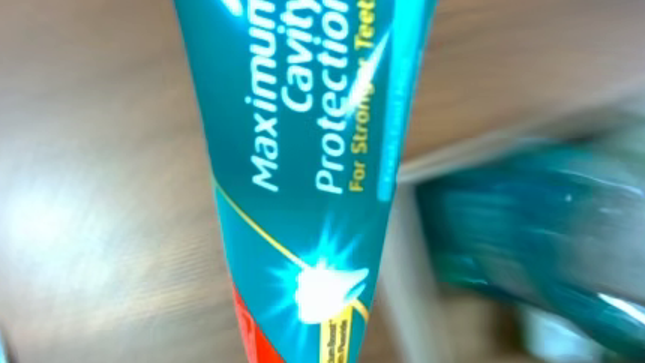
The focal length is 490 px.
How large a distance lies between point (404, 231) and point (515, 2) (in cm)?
15.3

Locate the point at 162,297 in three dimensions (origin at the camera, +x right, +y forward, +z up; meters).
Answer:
(-0.095, 0.282, -0.069)

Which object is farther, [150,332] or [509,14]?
[509,14]

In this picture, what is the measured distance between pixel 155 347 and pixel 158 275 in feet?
0.141

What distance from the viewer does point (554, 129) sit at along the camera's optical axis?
0.966 feet

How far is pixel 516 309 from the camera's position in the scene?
0.283 metres

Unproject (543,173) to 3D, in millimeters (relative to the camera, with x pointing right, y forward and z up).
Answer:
(129, 289, 4)

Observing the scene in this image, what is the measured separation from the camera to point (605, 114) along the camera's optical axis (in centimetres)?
29.6

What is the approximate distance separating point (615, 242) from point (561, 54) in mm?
115

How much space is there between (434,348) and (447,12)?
0.200 m

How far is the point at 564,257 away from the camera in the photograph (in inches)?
11.20

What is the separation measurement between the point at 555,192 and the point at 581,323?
0.254 ft

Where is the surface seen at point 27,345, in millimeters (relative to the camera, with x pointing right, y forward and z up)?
(-178, 278, -99)

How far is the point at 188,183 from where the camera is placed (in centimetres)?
28.8

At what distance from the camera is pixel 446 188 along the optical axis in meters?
0.289

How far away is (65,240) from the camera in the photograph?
0.284 m

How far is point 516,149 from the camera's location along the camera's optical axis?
0.960ft

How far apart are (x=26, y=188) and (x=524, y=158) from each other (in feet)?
0.976

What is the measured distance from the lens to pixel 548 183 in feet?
0.946
